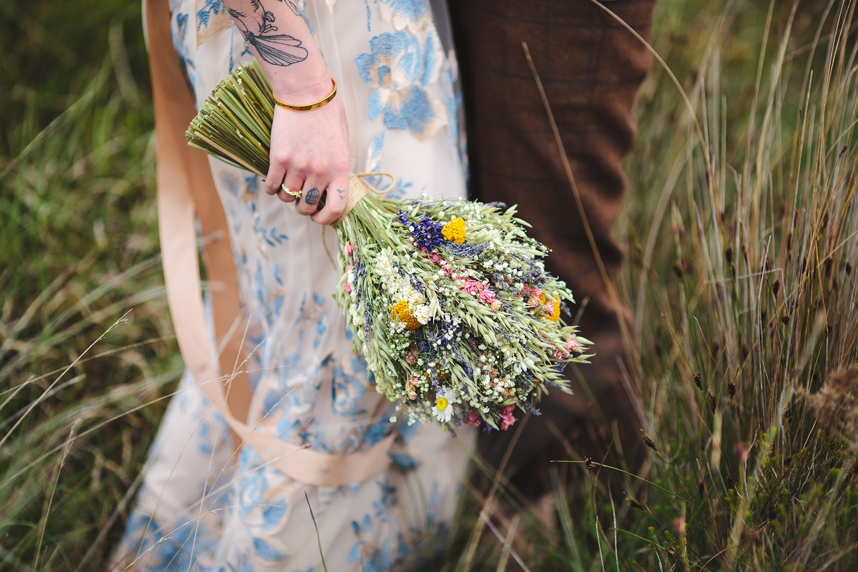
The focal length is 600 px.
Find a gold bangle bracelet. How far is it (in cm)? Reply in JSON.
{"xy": [311, 104], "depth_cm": 61.9}
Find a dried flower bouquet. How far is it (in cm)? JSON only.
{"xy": [426, 284], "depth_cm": 60.1}
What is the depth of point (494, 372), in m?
0.602
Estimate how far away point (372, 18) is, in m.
0.658
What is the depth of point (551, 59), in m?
0.756
